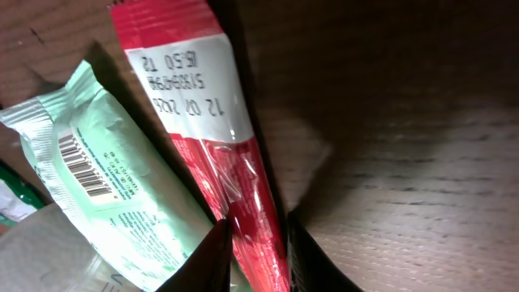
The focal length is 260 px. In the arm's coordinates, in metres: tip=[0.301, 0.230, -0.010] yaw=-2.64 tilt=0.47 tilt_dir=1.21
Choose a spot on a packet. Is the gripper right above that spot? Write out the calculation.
Packet: at (122, 195)
Spot straight below the gripper: (256, 241)
Error right in the image ≈ -0.047 m
Error up in the image ≈ 0.016 m
Image right, in the arm's axes = (cos(yaw), sin(yaw)) = (cos(-2.64), sin(-2.64)) = (-0.877, -0.481)
Image up, in the arm's axes = (-sin(yaw), cos(yaw)) = (0.481, -0.877)
Move = error right × image right + error up × image up = -0.047 × (-0.877, -0.481) + 0.016 × (0.481, -0.877) = (0.049, 0.009) m
New position = tip + move = (0.301, 0.230) + (0.049, 0.009) = (0.350, 0.239) m
Distance to move = √(0.049² + 0.009²) = 0.050 m
Lined up (within 0.02 m)? 0.050 ≥ 0.02, so no
